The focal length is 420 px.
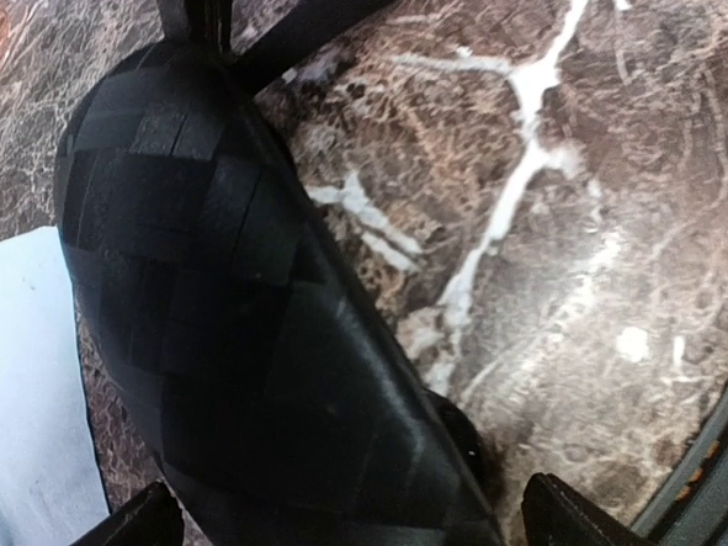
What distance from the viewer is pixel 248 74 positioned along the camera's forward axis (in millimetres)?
87

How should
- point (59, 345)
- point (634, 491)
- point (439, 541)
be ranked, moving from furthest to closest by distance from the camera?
1. point (59, 345)
2. point (634, 491)
3. point (439, 541)

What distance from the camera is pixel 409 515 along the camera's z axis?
0.068 metres

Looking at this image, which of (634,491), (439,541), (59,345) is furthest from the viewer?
(59,345)

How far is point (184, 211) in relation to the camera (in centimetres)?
7.2

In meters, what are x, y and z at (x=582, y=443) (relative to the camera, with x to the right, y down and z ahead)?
(0.064, 0.049, 0.106)

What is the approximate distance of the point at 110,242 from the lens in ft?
0.245

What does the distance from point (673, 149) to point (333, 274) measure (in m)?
0.119

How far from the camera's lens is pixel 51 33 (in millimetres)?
137

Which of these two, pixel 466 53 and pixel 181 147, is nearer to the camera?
pixel 181 147

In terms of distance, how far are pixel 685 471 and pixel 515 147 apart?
0.119 m

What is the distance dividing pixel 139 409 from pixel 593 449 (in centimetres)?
12.1

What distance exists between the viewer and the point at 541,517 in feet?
0.265

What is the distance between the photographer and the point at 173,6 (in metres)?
0.075

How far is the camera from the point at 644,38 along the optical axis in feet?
0.366

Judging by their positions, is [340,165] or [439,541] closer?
[439,541]

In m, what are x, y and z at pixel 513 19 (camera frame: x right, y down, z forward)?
(0.050, -0.083, 0.117)

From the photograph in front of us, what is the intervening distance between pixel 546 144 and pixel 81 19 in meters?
0.194

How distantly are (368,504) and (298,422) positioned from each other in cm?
2.0

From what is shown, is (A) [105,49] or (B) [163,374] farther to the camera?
(A) [105,49]

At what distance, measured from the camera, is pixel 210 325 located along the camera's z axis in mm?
72

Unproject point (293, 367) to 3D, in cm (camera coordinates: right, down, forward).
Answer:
(-1.2, 1.6, 7.1)

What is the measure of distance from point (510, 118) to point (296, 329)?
8.9 centimetres
